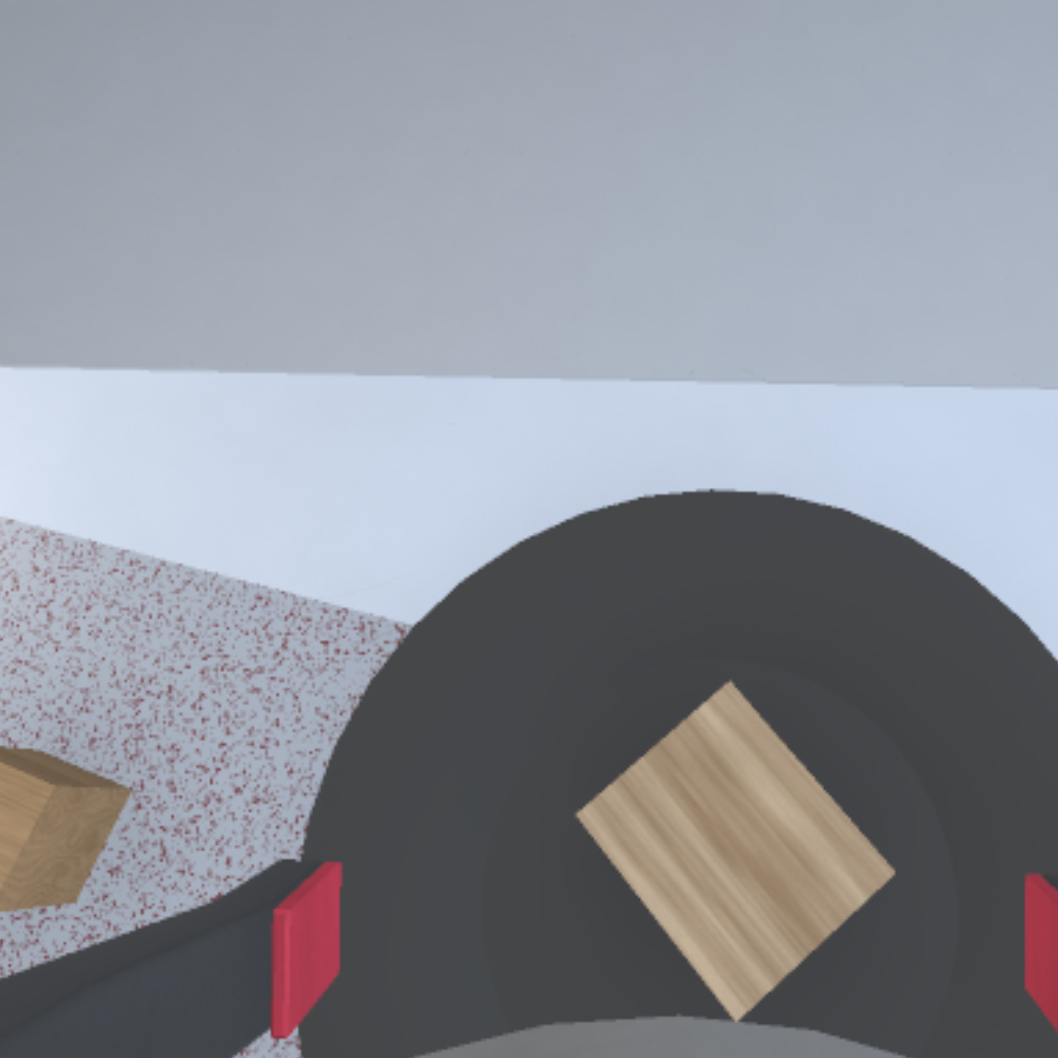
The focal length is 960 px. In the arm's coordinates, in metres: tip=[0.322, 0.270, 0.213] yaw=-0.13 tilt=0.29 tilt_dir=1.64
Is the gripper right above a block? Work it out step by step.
Block: at (736, 849)
Spot straight below the gripper: (709, 874)
Error right in the picture: about 0.007 m
Error up in the picture: about 0.006 m
Picture right, in the arm's axes = (cos(yaw), sin(yaw)) = (cos(-0.13), sin(-0.13)) = (0.992, -0.130)
Picture up, in the arm's axes = (-sin(yaw), cos(yaw)) = (0.130, 0.992)
Move = error right * picture right + error up * picture up = 0.007 * (0.992, -0.130) + 0.006 * (0.130, 0.992) = (0.008, 0.005) m
Target = tip + move = (0.322, 0.270) + (0.008, 0.005) = (0.330, 0.275) m
Length of the move = sqrt(0.008^2 + 0.005^2) = 0.009 m
Lined up (within 0.02 m)? 0.009 < 0.02, so yes
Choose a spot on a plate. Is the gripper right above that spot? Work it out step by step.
Plate: at (620, 667)
Spot straight below the gripper: (709, 874)
Error right in the picture: about -0.029 m
Error up in the picture: about 0.059 m
Picture right, in the arm's axes = (cos(yaw), sin(yaw)) = (cos(-0.13), sin(-0.13)) = (0.992, -0.130)
Picture up, in the arm's axes = (-sin(yaw), cos(yaw)) = (0.130, 0.992)
Move = error right * picture right + error up * picture up = -0.029 * (0.992, -0.130) + 0.059 * (0.130, 0.992) = (-0.021, 0.062) m
Target = tip + move = (0.322, 0.270) + (-0.021, 0.062) = (0.301, 0.332) m
Length of the move = sqrt((-0.021)^2 + 0.062^2) = 0.065 m
Lined up (within 0.02 m)? 0.065 >= 0.02, so no
